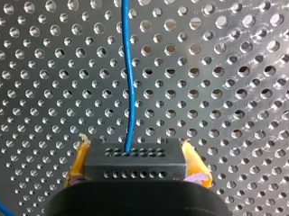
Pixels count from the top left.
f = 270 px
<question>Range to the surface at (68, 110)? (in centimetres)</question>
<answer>Looks like 27.3 centimetres.</answer>
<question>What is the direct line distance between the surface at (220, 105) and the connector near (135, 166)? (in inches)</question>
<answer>Around 6.3 inches.</answer>
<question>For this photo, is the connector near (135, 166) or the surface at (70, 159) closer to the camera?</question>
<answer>The connector near (135, 166) is the nearer one.</answer>
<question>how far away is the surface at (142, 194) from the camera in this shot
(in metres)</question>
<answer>It's about 0.079 metres away.</answer>
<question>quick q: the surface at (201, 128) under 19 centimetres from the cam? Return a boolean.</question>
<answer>false</answer>
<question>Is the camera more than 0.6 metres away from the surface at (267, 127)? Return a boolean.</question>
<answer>false</answer>
